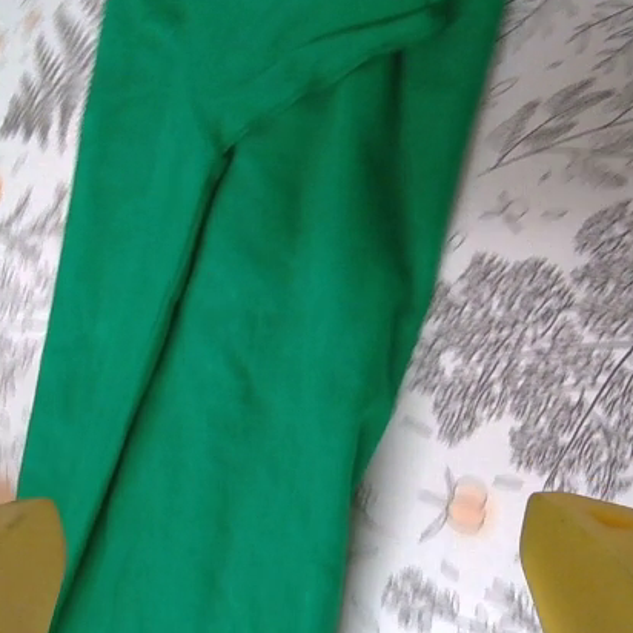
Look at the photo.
### Based on the hand-eye camera, up or down to aim at the green cloth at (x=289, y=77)?
Up.

### Need depth of the green cloth from the camera. Answer in inches.
Approximately 8.4 inches.

